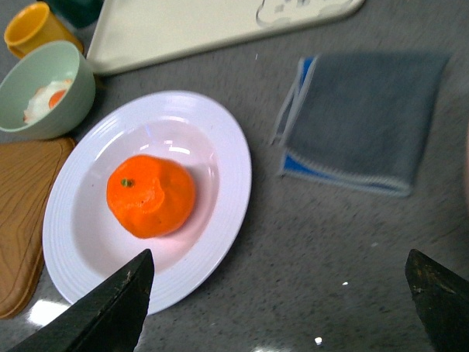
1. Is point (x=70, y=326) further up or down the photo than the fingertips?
down
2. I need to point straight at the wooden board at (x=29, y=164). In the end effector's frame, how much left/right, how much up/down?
left by 284 millimeters, down by 97 millimeters
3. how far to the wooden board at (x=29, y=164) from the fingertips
approx. 405 millimeters
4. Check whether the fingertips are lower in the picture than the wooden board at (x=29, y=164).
yes
